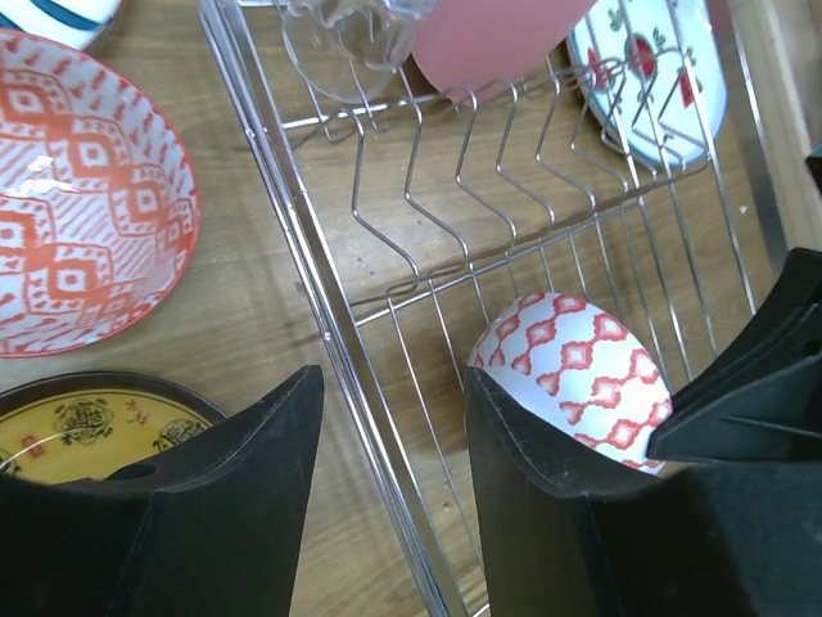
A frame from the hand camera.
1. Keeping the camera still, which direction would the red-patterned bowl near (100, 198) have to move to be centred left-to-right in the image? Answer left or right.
right
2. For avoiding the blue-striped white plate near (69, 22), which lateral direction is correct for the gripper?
right
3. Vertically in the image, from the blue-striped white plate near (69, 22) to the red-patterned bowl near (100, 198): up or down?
down
